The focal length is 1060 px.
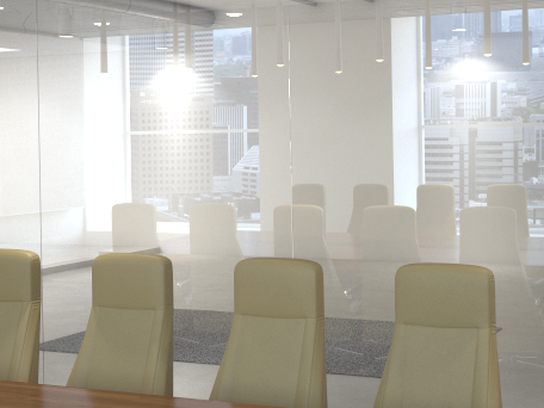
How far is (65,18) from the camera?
295 inches

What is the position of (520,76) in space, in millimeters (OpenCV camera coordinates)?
(1438, -733, 6006)

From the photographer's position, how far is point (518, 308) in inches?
240

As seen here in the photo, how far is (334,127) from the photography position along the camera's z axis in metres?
6.58

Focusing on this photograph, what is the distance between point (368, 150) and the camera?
6481mm

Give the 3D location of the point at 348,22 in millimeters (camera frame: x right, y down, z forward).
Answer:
(476, -1126, 6484)

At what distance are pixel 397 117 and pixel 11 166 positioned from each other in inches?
118

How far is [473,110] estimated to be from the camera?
6.15 metres

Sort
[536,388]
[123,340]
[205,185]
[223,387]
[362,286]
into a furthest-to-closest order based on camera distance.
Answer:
[205,185] → [362,286] → [536,388] → [123,340] → [223,387]

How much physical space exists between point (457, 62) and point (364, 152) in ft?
2.64

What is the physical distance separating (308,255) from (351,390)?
0.88 m

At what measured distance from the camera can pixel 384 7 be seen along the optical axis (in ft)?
20.9

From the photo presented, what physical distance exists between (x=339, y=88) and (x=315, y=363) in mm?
2331

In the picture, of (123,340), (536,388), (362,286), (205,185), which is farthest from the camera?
(205,185)

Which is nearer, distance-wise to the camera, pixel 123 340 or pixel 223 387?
pixel 223 387

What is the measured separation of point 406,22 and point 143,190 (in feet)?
7.13

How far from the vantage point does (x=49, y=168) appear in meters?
7.63

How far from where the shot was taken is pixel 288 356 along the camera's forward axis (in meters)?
4.76

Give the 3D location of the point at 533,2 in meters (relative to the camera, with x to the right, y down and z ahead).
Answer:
(1.50, -1.15, 5.94)

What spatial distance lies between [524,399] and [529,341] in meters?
0.34

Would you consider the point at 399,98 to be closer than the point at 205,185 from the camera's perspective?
Yes

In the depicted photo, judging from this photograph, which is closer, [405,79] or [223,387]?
[223,387]

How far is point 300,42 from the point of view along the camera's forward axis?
6.65 metres
